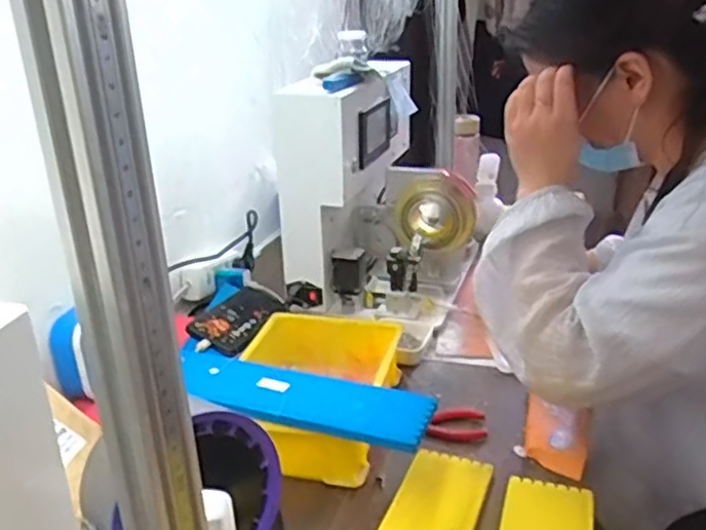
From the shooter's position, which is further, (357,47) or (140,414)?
(357,47)

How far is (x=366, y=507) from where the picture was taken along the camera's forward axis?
0.69 metres

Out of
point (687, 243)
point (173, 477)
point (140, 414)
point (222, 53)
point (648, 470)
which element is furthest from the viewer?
point (222, 53)

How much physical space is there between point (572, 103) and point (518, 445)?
1.225 feet

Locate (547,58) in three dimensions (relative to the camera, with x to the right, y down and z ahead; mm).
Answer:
(216, -230, 759)

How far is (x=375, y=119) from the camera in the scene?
3.383 ft

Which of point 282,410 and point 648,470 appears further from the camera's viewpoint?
point 648,470

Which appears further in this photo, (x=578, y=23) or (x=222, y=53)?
(x=222, y=53)

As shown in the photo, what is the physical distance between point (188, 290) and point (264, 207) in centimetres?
28.8

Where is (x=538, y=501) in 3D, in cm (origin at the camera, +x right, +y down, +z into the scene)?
(18.2, 23.2, 66.9)

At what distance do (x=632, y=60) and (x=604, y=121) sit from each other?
77 mm

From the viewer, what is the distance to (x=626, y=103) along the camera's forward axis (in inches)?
28.76

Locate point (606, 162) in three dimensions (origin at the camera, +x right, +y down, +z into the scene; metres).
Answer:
(0.298, -0.120, 0.801)

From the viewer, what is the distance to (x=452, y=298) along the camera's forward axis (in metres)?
1.03

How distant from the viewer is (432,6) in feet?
3.74

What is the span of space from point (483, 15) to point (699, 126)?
5.604ft

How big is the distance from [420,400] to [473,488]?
10.1 centimetres

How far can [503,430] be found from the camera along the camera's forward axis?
2.584 ft

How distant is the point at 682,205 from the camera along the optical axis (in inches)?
25.38

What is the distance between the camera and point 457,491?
68.0 centimetres

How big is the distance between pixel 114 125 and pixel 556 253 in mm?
557

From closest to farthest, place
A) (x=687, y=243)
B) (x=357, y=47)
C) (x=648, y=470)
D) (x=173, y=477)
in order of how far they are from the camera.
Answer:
1. (x=173, y=477)
2. (x=687, y=243)
3. (x=648, y=470)
4. (x=357, y=47)

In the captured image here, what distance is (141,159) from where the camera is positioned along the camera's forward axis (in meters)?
0.27
